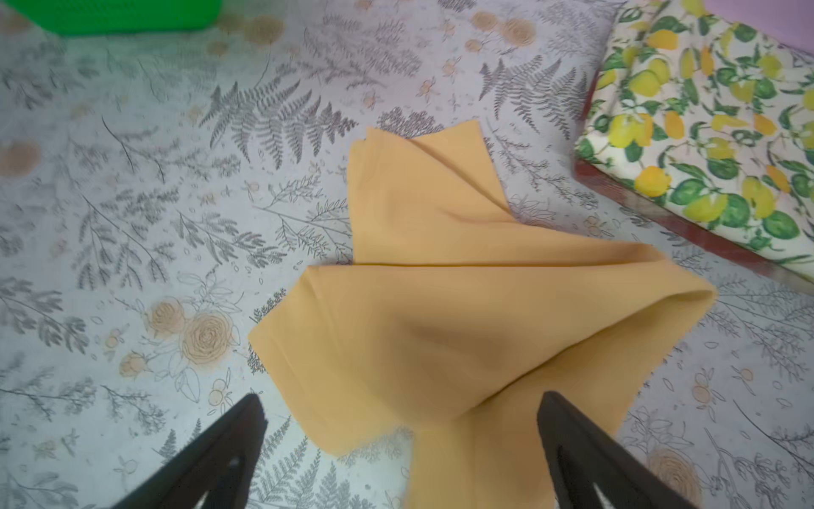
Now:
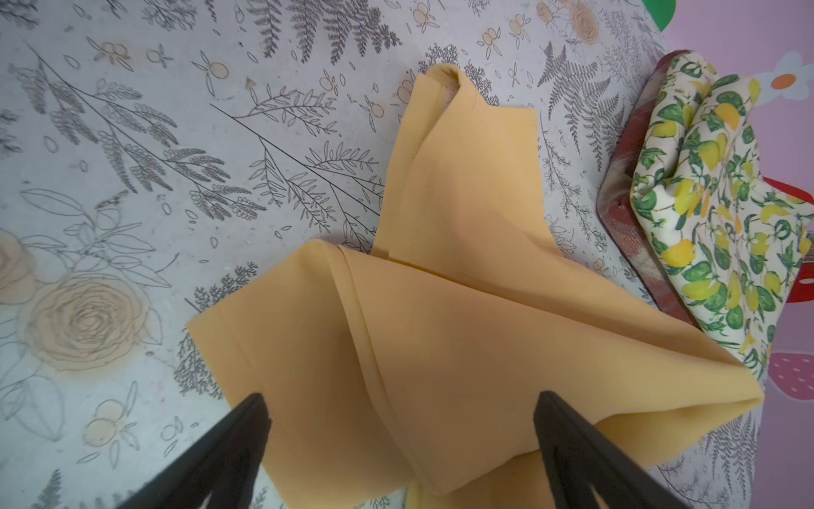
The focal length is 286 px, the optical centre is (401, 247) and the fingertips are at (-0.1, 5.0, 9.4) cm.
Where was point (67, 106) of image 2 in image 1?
[191, 231]
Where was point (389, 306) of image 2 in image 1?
[344, 299]
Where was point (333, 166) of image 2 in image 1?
[323, 216]
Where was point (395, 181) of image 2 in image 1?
[354, 211]
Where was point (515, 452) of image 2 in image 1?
[484, 393]
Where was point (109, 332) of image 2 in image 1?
[215, 341]
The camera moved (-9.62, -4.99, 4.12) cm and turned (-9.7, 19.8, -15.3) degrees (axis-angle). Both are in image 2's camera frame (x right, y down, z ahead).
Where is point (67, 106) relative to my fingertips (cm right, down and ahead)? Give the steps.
Match in image 1: (191, 231)
Lens distortion: small
Corrected for the turn = (191, 231) rotated by (9.7, -19.8, 15.3) degrees = (-15, 61)
Parallax in x = -15 - 67 = -82 px
Pixels from centre = -15 - 401 = -416 px
Depth = (focal length * move right - pixels from centre * move ahead) / parallax = (286 * (-9.62) - (-416) * 4.12) / (-82) = (-2751.32 - (-1713.92)) / (-82) = -1037.4 / (-82) = 12.7 cm
Right of the camera ≈ -14.9 cm
Down from the camera ≈ -5.9 cm
From the fingertips = (right, down, depth) - fingertips = (-14.9, -5.9, 12.7) - (-0.1, 5.0, 9.4) = (-14.8, -10.9, 3.3) cm
Between the fingers? no
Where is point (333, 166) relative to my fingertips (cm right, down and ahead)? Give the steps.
Match in image 1: (323, 216)
Lens distortion: small
Corrected for the turn = (323, 216) rotated by (9.7, -19.8, 15.3) degrees = (217, 116)
Parallax in x = 217 - 333 = -116 px
Pixels from centre = 217 - 401 = -184 px
Depth = (focal length * move right - pixels from centre * move ahead) / parallax = (286 * (-9.62) - (-184) * 4.12) / (-116) = (-2751.32 - (-758.08)) / (-116) = -1993.24 / (-116) = 17.2 cm
Right of the camera ≈ -4.1 cm
Down from the camera ≈ -4.6 cm
From the fingertips = (right, down, depth) - fingertips = (-4.1, -4.6, 17.2) - (-0.1, 5.0, 9.4) = (-4.0, -9.6, 7.8) cm
Between the fingers? no
